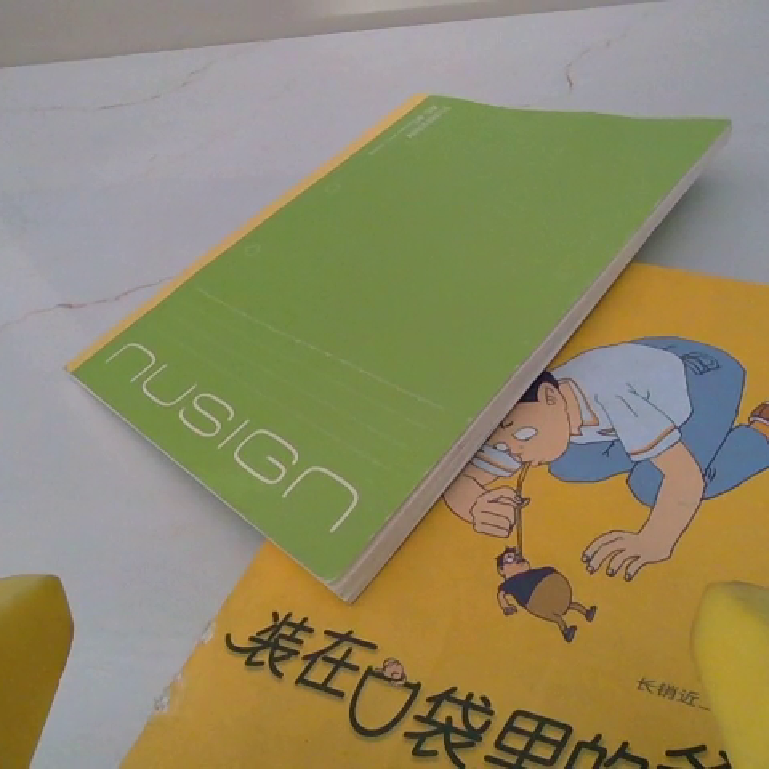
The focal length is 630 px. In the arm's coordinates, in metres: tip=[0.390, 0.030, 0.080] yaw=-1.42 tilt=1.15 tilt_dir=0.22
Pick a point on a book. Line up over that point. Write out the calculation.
Book: pixel (327, 367)
Going straight down, the gripper lands at: (417, 698)
Offset right in the image ≈ -0.023 m
Offset up in the image ≈ 0.093 m
Image right, in the arm's axes = (cos(yaw), sin(yaw)) = (cos(-1.42), sin(-1.42)) = (0.150, -0.989)
Image up, in the arm's axes = (-sin(yaw), cos(yaw)) = (0.989, 0.150)
Move = offset right × image right + offset up × image up = -0.023 × (0.150, -0.989) + 0.093 × (0.989, 0.150) = (0.089, 0.037) m
Target = tip + move = (0.390, 0.030) + (0.089, 0.037) = (0.479, 0.067) m
Length of the move = √(0.089² + 0.037²) = 0.096 m
Lined up already (within 0.02 m)? 0.096 ≥ 0.02, so no
